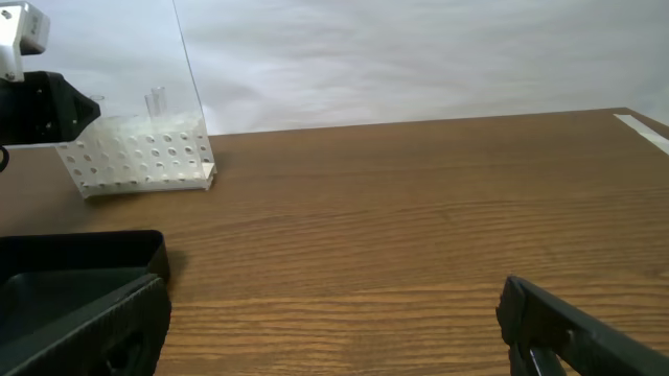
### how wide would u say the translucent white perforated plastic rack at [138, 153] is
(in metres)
approximately 0.101 m

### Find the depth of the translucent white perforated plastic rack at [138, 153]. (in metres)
approximately 0.444 m

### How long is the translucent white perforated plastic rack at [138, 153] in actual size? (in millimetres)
approximately 190 mm

